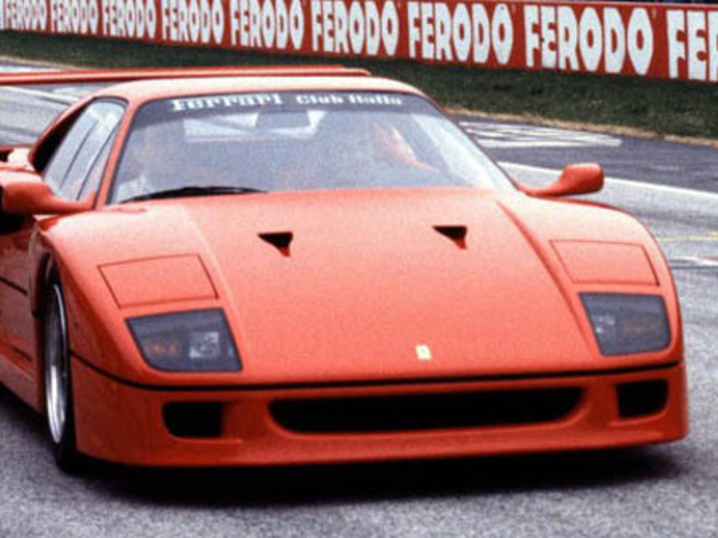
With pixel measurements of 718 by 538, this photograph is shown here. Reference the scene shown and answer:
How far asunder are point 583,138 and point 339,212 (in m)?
16.2

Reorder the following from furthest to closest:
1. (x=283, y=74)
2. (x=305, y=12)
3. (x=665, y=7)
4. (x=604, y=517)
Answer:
(x=305, y=12)
(x=665, y=7)
(x=283, y=74)
(x=604, y=517)

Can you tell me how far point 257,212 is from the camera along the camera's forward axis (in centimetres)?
771

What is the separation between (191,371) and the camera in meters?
6.89

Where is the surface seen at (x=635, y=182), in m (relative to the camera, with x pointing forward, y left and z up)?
(18.73, -2.04, 0.64)

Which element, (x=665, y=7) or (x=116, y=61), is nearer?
(x=665, y=7)

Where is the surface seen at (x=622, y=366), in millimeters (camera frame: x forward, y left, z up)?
(7096, -737, -274)

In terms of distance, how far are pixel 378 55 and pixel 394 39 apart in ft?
2.08

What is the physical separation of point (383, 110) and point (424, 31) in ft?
86.7

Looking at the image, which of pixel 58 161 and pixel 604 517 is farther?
pixel 58 161

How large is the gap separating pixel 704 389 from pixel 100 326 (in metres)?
2.66

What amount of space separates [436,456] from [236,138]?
167 cm

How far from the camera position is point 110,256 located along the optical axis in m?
7.33

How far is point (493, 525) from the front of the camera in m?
6.57

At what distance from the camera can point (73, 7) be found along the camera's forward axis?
48222 millimetres

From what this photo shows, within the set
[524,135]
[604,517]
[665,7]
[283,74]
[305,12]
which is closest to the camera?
[604,517]

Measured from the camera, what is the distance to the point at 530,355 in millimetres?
7004

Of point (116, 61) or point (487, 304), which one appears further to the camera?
point (116, 61)

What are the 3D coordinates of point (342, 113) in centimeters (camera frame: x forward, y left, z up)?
(834, 5, 51)

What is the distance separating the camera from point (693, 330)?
10439 mm

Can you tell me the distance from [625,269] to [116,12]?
3914 centimetres

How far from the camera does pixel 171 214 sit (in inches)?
301

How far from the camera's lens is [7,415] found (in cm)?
857
